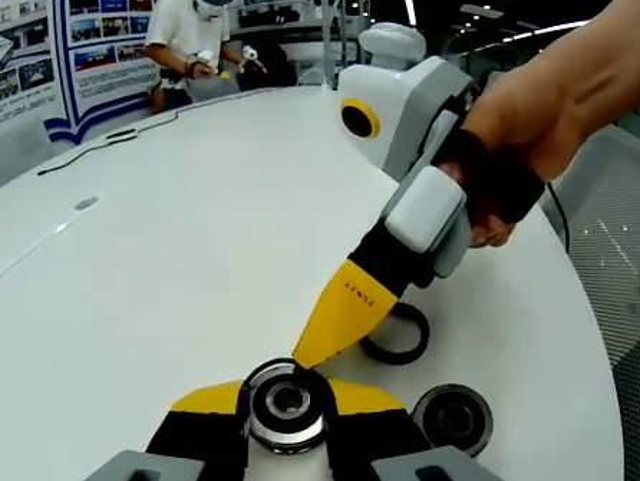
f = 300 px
the point at x=246, y=42 behind the point at x=439, y=316 (depth)	204 cm
the point at x=281, y=20 depth value	196 cm
measured depth of the point at x=525, y=227	29 cm
closer: the point at x=376, y=322 or the point at x=419, y=295	the point at x=376, y=322
sensor-to-point at x=307, y=112 distance	81 cm
